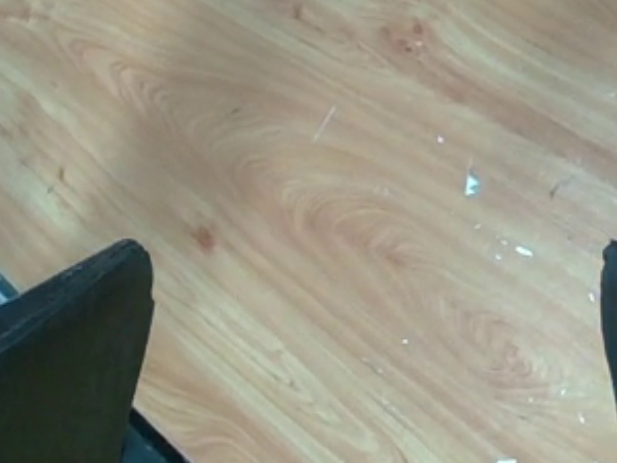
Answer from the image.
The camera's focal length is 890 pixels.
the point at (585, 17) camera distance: 39.2 centimetres
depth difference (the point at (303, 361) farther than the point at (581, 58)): 9.3 centimetres
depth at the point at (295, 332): 48.9 centimetres
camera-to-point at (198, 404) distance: 53.0 centimetres
